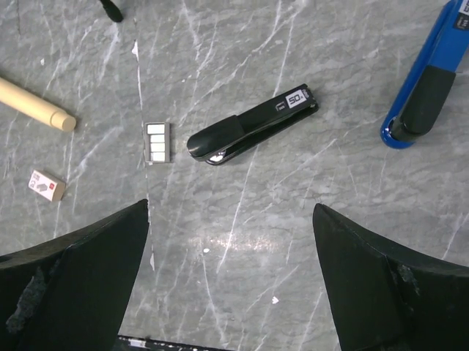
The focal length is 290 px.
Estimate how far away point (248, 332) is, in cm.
36.9
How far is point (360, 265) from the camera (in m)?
0.089
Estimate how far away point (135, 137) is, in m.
0.408
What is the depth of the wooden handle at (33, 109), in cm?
44.2
